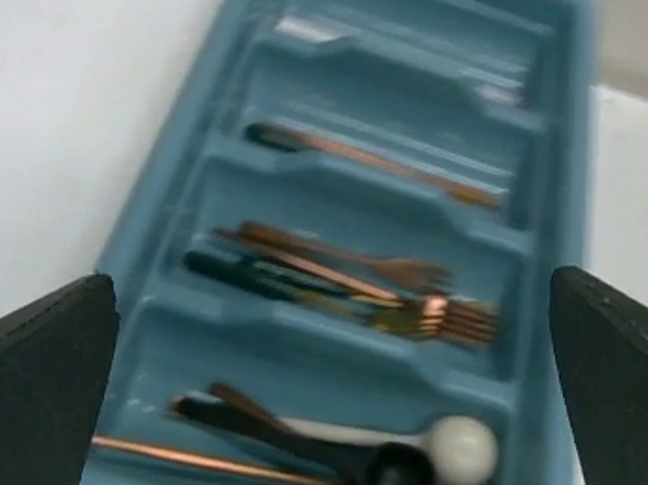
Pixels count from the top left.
Q: To grab the cream-white round-headed spoon at (461, 446), do I steer left or right?
A: right
Q: What is the remaining forward travel for the fingers to reach the cream-white round-headed spoon at (461, 446) (centimeters)?
A: 9.3
Q: my fingertips and the black round-headed spoon at (389, 480): how far apart (centimeters)?
A: 34.2
